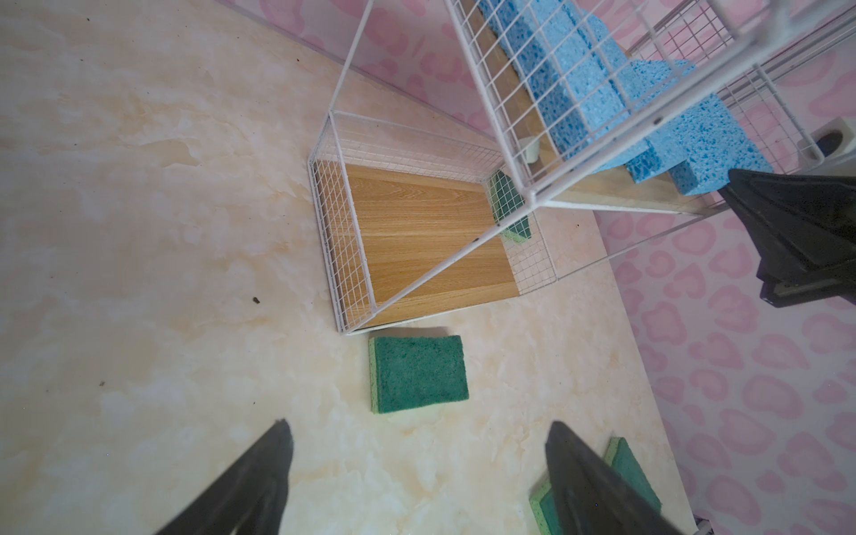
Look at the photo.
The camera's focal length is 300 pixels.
* **the green sponge at (417, 370) offset from gripper (L/R):** 0.2cm to the left.
* **approach-axis distance from the gripper tips to the green sponge at (417, 370):** 17.7cm.
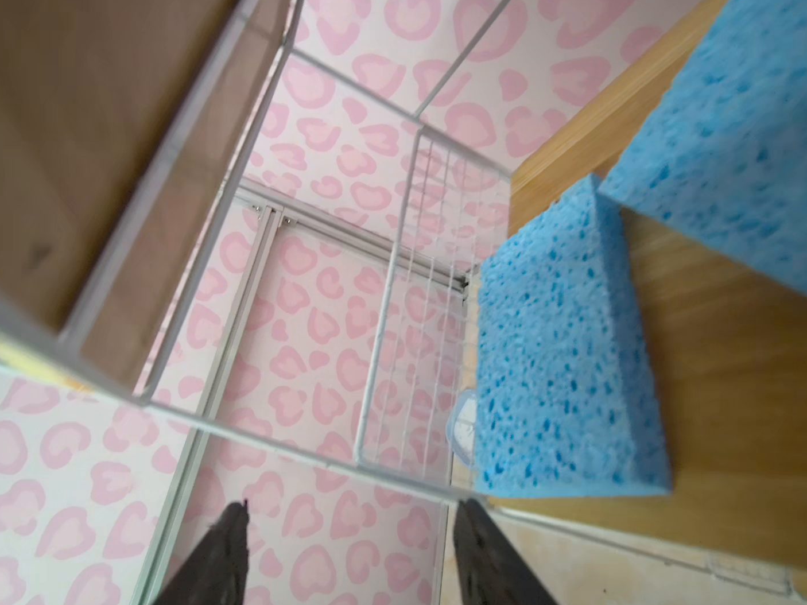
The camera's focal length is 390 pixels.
* **the blue sponge at (567, 434) offset from gripper (L/R):** 8.0cm to the right.
* **approach-axis distance from the gripper tips to the blue sponge at (567, 434):** 4.5cm.
